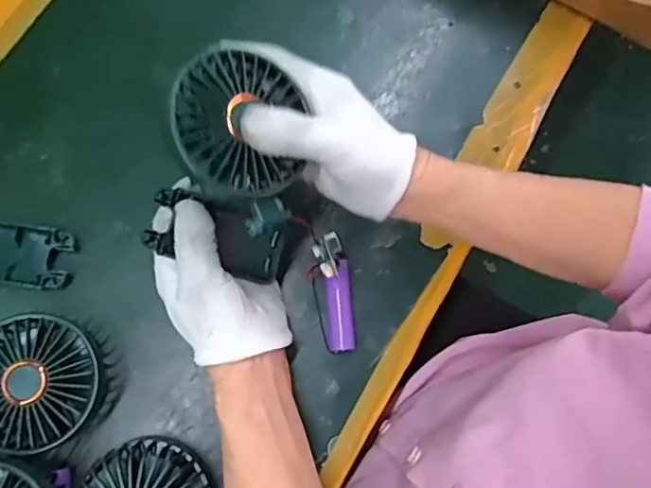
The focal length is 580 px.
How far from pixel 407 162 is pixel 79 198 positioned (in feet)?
0.826

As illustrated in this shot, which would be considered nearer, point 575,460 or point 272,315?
point 575,460

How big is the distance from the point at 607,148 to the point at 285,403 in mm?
1125

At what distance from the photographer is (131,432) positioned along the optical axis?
402 millimetres

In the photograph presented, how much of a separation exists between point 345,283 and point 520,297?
0.793 ft

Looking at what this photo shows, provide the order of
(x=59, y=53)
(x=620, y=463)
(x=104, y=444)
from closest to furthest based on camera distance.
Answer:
1. (x=620, y=463)
2. (x=104, y=444)
3. (x=59, y=53)

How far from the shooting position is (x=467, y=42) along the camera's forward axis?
19.10 inches

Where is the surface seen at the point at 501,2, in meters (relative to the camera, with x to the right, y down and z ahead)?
(0.150, -0.207, 0.496)

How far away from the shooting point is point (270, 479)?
1.156 ft

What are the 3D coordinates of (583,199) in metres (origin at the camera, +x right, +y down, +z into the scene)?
(0.161, -0.028, 0.362)

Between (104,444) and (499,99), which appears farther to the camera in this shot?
(499,99)

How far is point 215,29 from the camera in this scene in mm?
481

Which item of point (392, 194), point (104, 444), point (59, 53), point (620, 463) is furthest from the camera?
point (59, 53)

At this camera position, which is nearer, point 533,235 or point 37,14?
point 533,235

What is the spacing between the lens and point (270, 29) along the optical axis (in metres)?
0.482

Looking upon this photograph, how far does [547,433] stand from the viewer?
0.296m

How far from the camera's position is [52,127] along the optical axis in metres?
0.452

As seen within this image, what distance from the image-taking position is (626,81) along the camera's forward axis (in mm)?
1217

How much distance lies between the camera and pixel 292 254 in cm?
43.4

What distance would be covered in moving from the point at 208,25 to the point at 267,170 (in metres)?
0.205

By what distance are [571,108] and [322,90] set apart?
1045 mm

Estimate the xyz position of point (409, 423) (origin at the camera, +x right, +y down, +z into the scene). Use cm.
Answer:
(6.4, 13.8, 44.6)

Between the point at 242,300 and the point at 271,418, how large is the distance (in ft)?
0.249
